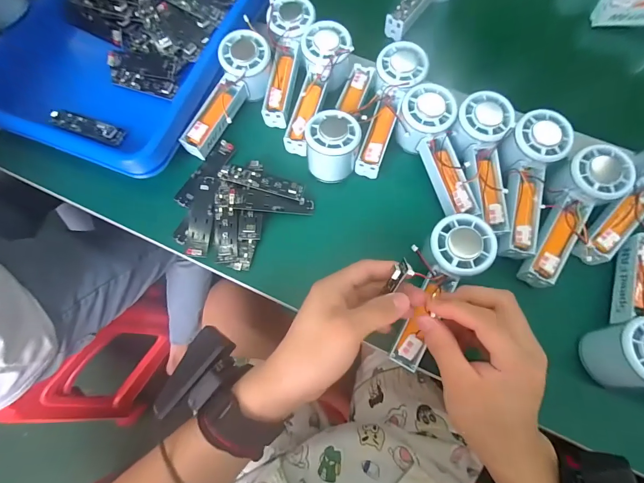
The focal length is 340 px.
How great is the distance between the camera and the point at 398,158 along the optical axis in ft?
1.356

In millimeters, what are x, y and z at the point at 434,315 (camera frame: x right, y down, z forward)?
(91, 60, 271)

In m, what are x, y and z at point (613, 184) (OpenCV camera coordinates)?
(0.286, -0.056, 0.329)

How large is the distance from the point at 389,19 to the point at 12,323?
0.665m

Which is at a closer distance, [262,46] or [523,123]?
[523,123]

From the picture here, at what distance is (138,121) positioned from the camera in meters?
0.380

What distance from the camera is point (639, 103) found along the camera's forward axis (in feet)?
3.305

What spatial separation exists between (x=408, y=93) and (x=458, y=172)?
0.329ft

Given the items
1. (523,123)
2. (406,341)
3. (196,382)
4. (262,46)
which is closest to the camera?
(196,382)

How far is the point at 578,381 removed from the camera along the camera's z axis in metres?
0.334

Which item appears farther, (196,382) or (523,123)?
(523,123)

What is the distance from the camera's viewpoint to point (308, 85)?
1.315 feet

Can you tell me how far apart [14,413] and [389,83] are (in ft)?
2.608

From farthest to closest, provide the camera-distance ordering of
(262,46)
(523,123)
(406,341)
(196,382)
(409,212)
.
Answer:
(409,212)
(262,46)
(523,123)
(406,341)
(196,382)

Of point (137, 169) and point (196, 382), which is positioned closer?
point (196, 382)

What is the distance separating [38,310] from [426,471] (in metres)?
0.596

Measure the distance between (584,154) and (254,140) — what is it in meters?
0.358

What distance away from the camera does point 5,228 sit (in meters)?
0.568

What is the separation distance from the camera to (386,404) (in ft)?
1.549

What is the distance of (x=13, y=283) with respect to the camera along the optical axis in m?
0.497

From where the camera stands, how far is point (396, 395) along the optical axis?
466 millimetres

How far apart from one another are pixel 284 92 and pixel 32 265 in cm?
49.0

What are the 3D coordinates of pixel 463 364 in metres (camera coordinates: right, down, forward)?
(0.108, 0.094, 0.256)
